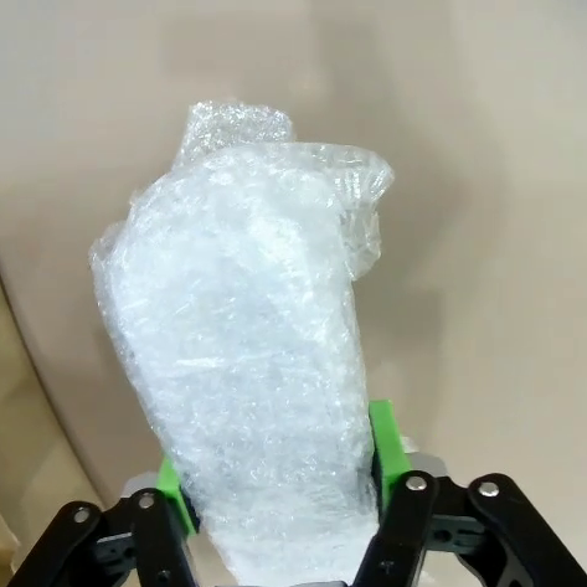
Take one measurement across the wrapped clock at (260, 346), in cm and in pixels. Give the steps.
Actual size ≈ 5.8 cm
Opposite edges: (112, 339), (360, 351)
Size in pixels = sqrt((360 - 112)^2 + (351 - 339)^2) = 248 px
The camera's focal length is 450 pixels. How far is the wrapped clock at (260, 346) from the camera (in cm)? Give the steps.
Depth = focal length * actual size / size in pixels = 450 * 5.8 / 248 = 10.5 cm
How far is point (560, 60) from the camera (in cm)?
14.2
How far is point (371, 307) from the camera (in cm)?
18.0
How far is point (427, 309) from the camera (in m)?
0.18
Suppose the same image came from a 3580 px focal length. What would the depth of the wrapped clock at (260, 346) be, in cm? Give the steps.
Depth = focal length * actual size / size in pixels = 3580 * 5.8 / 248 = 83.7 cm
